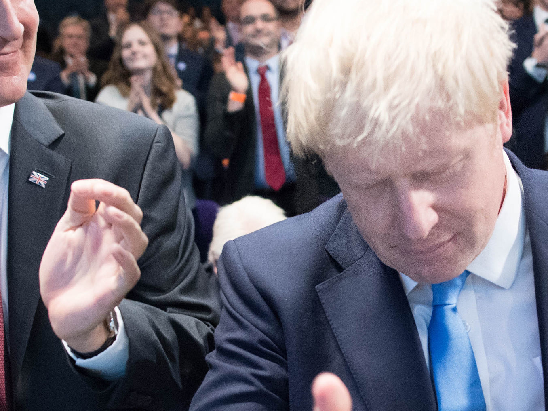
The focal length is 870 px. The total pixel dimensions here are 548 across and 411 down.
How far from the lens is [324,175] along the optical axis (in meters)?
3.62

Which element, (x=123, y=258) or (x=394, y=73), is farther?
(x=123, y=258)

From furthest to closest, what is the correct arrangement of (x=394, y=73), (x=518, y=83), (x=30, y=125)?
1. (x=518, y=83)
2. (x=30, y=125)
3. (x=394, y=73)

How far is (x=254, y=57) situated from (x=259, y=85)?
19 cm

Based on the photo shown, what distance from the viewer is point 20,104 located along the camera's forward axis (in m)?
1.23

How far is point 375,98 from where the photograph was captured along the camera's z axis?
0.81 metres

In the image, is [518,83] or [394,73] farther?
[518,83]

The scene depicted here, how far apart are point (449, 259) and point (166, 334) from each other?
0.38 m

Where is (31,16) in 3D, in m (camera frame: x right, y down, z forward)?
(-0.32, -0.25, 1.18)

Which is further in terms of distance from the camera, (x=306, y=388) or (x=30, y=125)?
(x=30, y=125)

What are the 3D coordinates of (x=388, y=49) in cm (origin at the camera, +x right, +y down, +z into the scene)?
(11, -14, 82)

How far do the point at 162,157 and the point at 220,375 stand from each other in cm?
40

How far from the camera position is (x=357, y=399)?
934mm

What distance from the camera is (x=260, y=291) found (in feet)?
3.23

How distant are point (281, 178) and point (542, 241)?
10.5ft

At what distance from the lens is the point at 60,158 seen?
1182 millimetres

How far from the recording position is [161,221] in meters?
1.19

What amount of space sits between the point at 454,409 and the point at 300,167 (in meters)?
2.88

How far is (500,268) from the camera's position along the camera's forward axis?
3.21 feet

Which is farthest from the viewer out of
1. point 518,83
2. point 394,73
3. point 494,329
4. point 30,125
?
point 518,83

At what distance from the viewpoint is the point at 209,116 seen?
4680mm

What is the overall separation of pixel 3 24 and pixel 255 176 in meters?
3.18

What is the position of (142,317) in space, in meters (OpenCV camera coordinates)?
(-0.16, 0.14, 1.07)
